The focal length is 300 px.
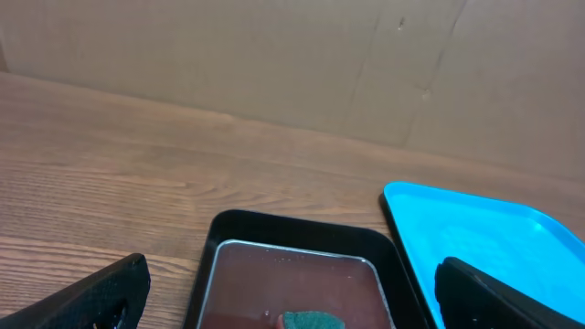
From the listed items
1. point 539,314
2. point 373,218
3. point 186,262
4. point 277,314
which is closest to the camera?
point 539,314

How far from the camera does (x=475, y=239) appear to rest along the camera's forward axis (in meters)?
0.416

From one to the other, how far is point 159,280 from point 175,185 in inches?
5.74

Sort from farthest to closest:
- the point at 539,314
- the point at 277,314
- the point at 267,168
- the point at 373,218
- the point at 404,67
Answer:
the point at 404,67
the point at 267,168
the point at 373,218
the point at 277,314
the point at 539,314

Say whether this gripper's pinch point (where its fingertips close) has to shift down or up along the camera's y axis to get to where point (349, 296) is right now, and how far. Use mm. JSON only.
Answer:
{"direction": "down", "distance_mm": 95}

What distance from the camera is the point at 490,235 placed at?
435mm

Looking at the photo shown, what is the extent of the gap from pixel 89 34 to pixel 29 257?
443 millimetres

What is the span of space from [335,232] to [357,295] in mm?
65

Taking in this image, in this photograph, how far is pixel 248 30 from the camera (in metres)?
0.535

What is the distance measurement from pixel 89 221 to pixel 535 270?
0.540m

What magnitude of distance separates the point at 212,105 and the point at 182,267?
1.295 ft

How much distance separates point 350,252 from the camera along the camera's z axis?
0.332 metres

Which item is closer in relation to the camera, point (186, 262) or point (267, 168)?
point (186, 262)

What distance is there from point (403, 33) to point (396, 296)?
0.461 meters

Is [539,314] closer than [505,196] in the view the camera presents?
Yes

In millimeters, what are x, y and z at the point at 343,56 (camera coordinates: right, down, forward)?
(93, -207, 562)

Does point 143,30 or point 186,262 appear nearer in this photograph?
point 186,262

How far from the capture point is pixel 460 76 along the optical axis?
1.926 ft

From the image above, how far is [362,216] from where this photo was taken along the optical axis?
41.4cm

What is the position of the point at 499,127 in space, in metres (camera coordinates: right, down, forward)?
(0.451, -0.083, 0.646)

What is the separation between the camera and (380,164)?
568 millimetres

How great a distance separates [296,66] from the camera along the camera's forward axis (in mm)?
569

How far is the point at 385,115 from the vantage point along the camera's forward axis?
2.053ft

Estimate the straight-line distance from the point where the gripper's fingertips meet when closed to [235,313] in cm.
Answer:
18.6

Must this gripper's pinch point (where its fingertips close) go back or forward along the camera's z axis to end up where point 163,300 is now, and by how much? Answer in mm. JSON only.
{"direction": "forward", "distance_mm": 154}

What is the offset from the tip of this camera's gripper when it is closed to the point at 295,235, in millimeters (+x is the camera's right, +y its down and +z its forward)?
(3, 41, 223)

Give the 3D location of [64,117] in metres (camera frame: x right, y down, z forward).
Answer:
(-0.363, -0.076, 0.464)
